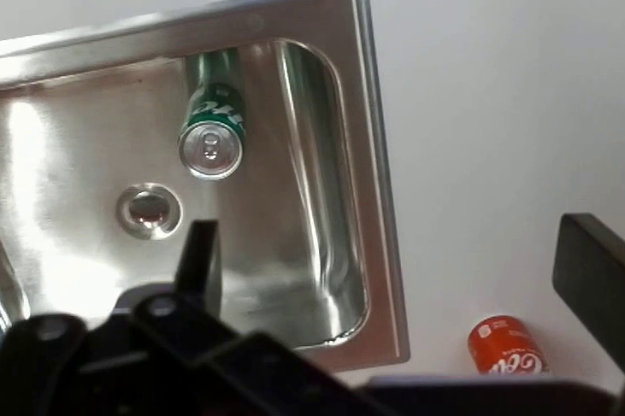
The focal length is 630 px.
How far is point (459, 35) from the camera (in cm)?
48.0
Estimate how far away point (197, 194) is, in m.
0.640
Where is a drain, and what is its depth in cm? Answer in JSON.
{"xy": [149, 208], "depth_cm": 64.5}
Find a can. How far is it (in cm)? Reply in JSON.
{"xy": [506, 354], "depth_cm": 57.2}
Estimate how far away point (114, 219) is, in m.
0.650
